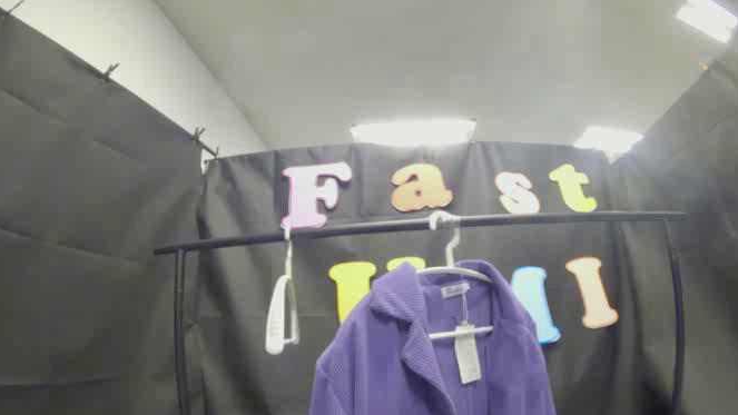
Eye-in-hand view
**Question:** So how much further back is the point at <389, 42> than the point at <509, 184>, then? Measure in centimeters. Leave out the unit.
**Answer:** 97

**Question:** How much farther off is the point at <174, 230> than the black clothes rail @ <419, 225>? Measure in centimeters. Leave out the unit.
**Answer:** 68

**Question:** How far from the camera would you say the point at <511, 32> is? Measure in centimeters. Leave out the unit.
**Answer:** 198

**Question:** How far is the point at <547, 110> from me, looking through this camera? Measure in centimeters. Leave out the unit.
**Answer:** 263

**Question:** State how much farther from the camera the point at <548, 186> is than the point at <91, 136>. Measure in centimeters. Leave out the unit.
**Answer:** 33

